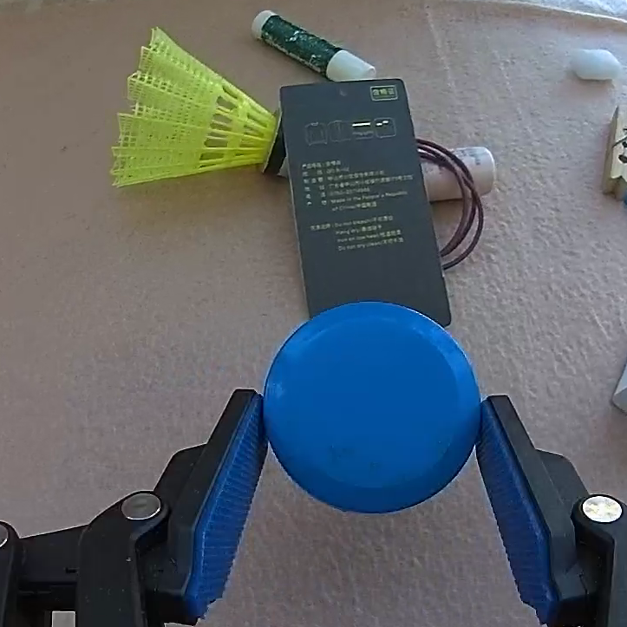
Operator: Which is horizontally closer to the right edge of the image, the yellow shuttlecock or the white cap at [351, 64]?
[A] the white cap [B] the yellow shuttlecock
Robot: [A]
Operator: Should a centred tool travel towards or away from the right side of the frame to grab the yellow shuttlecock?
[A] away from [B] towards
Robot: [A]
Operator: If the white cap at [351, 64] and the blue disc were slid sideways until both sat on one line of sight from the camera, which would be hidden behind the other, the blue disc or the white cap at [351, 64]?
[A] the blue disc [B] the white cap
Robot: [B]
